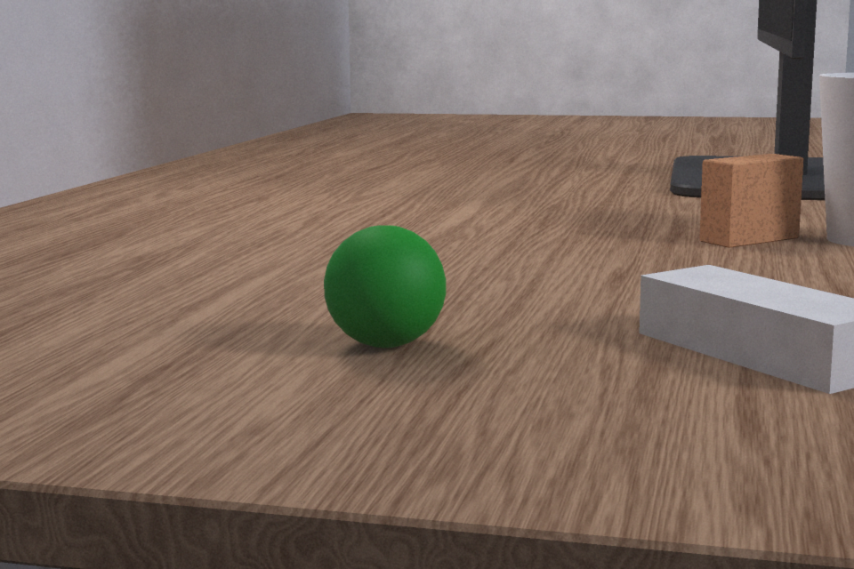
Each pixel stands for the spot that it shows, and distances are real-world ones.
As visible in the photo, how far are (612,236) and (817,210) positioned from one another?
203mm

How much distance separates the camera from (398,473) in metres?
0.418

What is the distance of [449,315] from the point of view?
0.634 m

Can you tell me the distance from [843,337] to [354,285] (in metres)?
0.207

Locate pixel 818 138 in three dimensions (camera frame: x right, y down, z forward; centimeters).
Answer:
(46.6, -17.4, 146.5)

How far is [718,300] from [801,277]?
18.9 cm

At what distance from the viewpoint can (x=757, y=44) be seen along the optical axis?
1729 mm

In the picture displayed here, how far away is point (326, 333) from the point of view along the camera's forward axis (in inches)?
23.61

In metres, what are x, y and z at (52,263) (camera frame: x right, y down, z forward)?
(-0.236, -0.013, 0.775)

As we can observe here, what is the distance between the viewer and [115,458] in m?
0.435

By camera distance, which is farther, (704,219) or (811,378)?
(704,219)

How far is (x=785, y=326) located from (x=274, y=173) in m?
0.751

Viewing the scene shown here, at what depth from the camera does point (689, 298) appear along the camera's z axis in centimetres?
56.1

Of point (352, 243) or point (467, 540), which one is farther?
point (352, 243)

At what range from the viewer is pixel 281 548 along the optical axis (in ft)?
1.287

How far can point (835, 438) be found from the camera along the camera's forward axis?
447 mm

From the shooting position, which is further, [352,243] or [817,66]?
[817,66]

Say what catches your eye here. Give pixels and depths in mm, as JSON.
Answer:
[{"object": "block", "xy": [753, 324], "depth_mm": 530}, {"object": "ball", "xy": [384, 286], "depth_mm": 543}]
